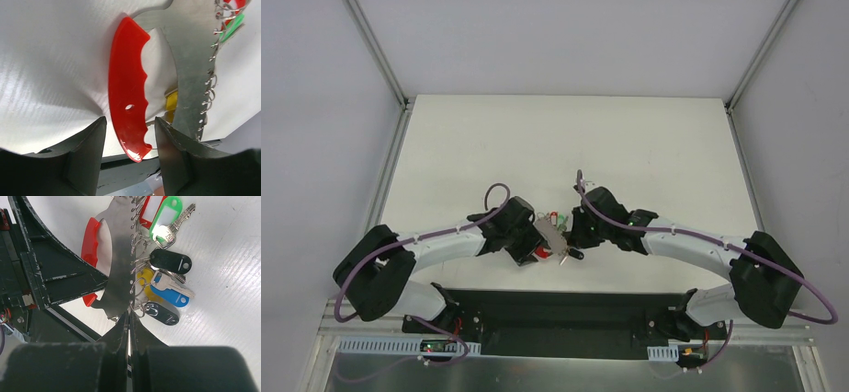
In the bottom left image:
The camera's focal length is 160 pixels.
For this photo, is the red grip at 90,240 or the flat silvery metal plate at 120,257 closer to the camera?
the flat silvery metal plate
How far apart, point to point, are the spot at pixel 226,310 and the flat silvery metal plate at 120,257?
around 13 cm
Depth of the spot at pixel 226,310 from the viewer?
around 17 cm
